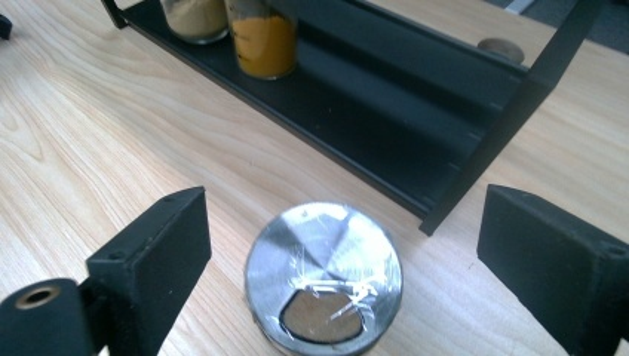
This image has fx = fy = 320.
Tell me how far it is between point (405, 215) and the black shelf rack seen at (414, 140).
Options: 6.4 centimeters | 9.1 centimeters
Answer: 6.4 centimeters
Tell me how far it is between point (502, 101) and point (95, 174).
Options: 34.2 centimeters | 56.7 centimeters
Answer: 34.2 centimeters
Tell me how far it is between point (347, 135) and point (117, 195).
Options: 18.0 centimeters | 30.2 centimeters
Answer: 18.0 centimeters
